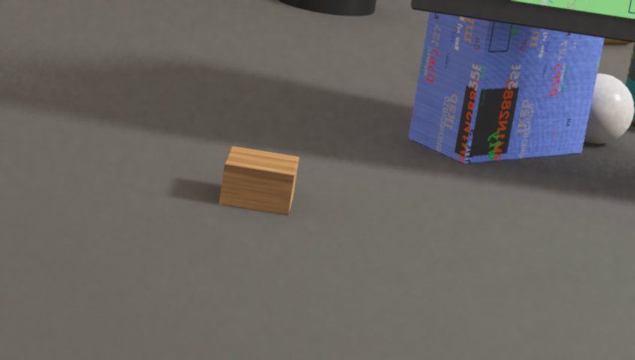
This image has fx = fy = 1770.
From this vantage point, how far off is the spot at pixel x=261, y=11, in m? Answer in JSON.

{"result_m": 1.232}

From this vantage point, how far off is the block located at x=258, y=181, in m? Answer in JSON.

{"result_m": 0.801}

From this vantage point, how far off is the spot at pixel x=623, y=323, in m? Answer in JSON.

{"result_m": 0.734}

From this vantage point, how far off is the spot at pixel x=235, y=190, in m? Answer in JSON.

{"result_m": 0.803}

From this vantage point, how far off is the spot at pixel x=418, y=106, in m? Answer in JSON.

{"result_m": 0.955}

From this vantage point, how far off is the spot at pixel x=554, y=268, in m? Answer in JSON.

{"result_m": 0.790}

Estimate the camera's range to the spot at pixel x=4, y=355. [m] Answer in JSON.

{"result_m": 0.611}

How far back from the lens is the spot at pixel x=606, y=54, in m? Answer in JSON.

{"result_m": 1.269}

